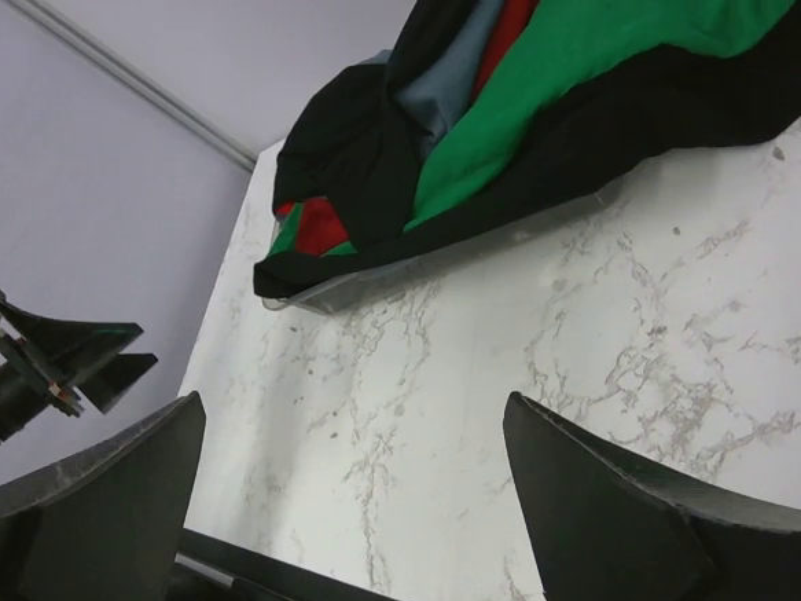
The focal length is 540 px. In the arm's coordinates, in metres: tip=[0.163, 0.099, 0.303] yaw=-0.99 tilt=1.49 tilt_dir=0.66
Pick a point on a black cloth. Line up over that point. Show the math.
Black cloth: pixel (665, 99)
Where the gripper would land: (687, 556)
Gap right in the picture ≈ 0.099 m, ignoring height (the point only appears left of the landing spot because of the viewpoint)
Gap up in the picture ≈ 0.271 m
Picture right, in the arm's axes = (cos(yaw), sin(yaw)) = (cos(-0.99), sin(-0.99)) = (0.549, -0.836)
Picture up, in the arm's axes = (-sin(yaw), cos(yaw)) = (0.836, 0.549)
Move = gap right × picture right + gap up × picture up = 0.099 × (0.549, -0.836) + 0.271 × (0.836, 0.549) = (0.281, 0.066) m
Goal = tip + move = (0.163, 0.099) + (0.281, 0.066) = (0.444, 0.165) m
Length of the move = √(0.281² + 0.066²) = 0.289 m
Lined up already (within 0.02 m)? 0.289 ≥ 0.02, so no
